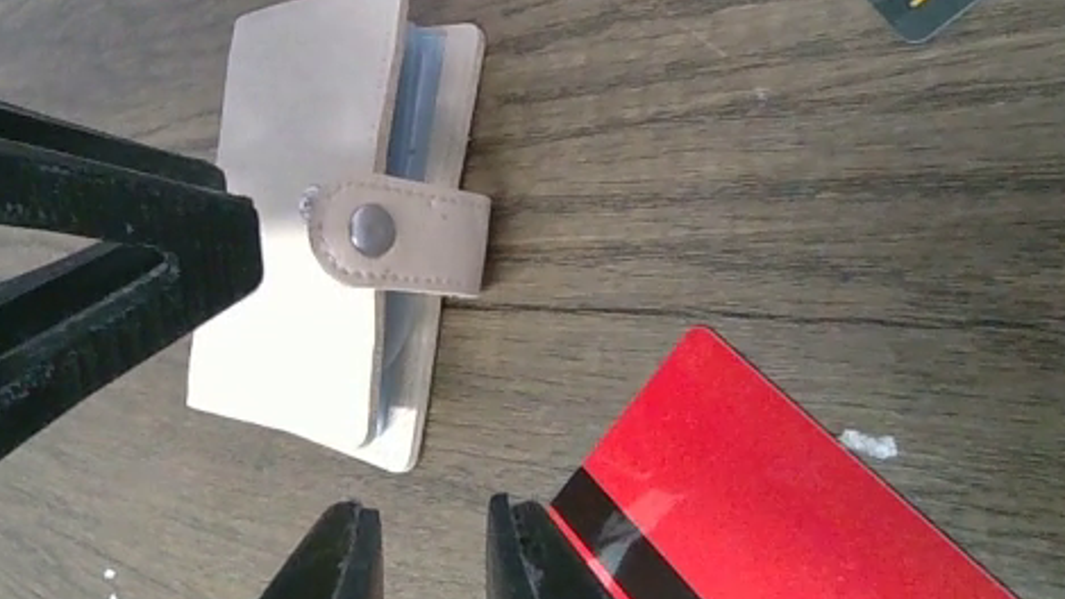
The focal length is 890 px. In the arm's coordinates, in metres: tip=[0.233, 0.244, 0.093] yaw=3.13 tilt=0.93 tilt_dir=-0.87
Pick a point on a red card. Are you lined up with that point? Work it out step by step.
Red card: pixel (789, 584)
Spot straight below the gripper: (736, 511)
Gap right in the image ~ 0.008 m
Gap up in the image ~ -0.011 m
Image right, in the arm's axes = (cos(yaw), sin(yaw)) = (cos(3.13), sin(3.13)) = (-1.000, 0.012)
Image up, in the arm's axes = (-sin(yaw), cos(yaw)) = (-0.012, -1.000)
Move = gap right * image right + gap up * image up = 0.008 * (-1.000, 0.012) + (-0.011) * (-0.012, -1.000) = (-0.008, 0.011) m
Goal = tip + move = (0.233, 0.244) + (-0.008, 0.011) = (0.225, 0.255) m
Length of the move = sqrt((-0.008)**2 + 0.011**2) = 0.014 m
Lined up (within 0.02 m)? 0.014 < 0.02, so yes
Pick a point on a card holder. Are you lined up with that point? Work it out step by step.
Card holder: pixel (348, 100)
Spot straight below the gripper: (736, 511)
Gap right in the image ~ -0.072 m
Gap up in the image ~ 0.086 m
Image right, in the arm's axes = (cos(yaw), sin(yaw)) = (cos(3.13), sin(3.13)) = (-1.000, 0.012)
Image up, in the arm's axes = (-sin(yaw), cos(yaw)) = (-0.012, -1.000)
Move = gap right * image right + gap up * image up = -0.072 * (-1.000, 0.012) + 0.086 * (-0.012, -1.000) = (0.071, -0.087) m
Goal = tip + move = (0.233, 0.244) + (0.071, -0.087) = (0.304, 0.157) m
Length of the move = sqrt(0.071**2 + (-0.087)**2) = 0.112 m
Lined up (within 0.02 m)? 0.112 >= 0.02, so no
